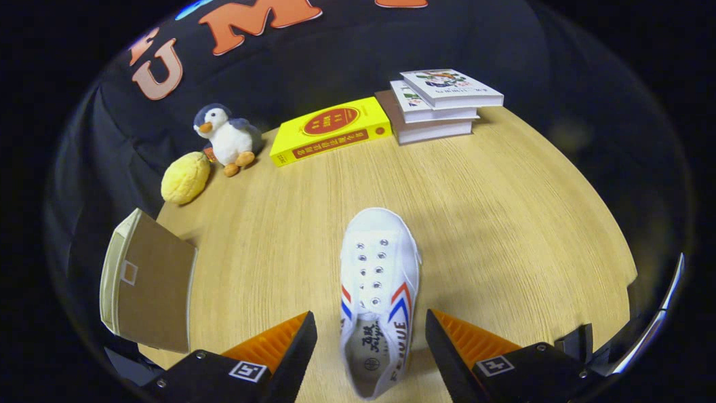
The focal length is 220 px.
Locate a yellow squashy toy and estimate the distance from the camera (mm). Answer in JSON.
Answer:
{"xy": [186, 178], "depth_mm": 465}

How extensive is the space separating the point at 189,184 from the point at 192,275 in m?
0.296

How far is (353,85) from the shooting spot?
611mm

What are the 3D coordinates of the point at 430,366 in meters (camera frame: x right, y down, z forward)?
(0.075, 0.195, 0.160)

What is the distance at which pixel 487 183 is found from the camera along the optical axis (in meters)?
0.301

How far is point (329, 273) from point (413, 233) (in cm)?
12.5

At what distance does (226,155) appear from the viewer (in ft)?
1.602

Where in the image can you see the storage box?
(148, 281)

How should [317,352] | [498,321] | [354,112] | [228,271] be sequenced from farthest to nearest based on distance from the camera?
[354,112], [228,271], [317,352], [498,321]

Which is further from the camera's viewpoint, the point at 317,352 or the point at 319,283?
the point at 319,283

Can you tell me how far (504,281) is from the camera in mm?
201

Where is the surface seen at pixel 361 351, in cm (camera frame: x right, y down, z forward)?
(0.1, 14.0, 14.3)

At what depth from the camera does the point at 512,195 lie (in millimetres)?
274

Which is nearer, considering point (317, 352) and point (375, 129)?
point (317, 352)

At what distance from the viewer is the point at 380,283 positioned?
19.4 centimetres

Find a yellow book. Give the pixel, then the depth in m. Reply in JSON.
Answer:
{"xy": [329, 131], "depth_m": 0.445}

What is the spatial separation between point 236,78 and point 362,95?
430 mm

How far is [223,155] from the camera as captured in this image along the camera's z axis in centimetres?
48.8

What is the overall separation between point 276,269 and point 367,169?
0.240m

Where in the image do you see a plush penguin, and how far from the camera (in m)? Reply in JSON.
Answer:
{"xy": [228, 138], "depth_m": 0.475}

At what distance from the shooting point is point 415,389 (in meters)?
0.144
